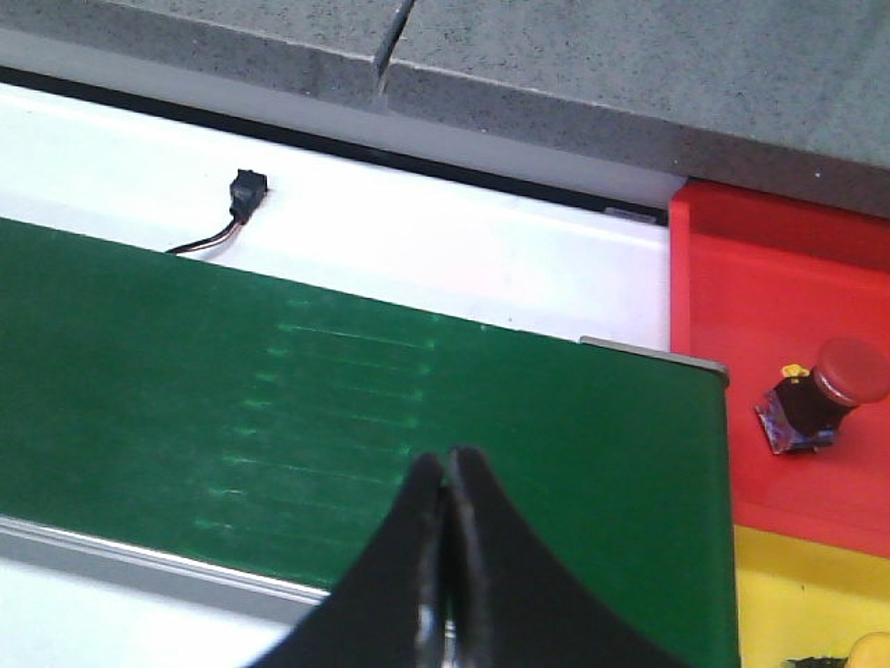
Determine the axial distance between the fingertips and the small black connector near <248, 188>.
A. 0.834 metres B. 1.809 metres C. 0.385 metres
C
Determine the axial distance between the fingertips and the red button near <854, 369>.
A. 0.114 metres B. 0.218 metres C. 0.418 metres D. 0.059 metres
B
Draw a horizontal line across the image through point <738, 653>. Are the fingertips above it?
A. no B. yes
B
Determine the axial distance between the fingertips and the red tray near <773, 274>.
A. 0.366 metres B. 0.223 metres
A
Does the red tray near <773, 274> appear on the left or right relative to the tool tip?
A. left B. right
B
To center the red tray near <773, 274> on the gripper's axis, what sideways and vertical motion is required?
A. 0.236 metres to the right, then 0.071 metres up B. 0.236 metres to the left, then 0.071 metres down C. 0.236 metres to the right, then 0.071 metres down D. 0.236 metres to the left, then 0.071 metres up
C
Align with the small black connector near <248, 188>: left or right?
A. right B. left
B
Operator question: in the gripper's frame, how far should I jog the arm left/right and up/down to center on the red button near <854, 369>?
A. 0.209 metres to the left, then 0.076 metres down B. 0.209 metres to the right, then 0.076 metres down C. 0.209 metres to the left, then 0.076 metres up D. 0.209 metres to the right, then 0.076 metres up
B
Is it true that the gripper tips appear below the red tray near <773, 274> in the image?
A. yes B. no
A
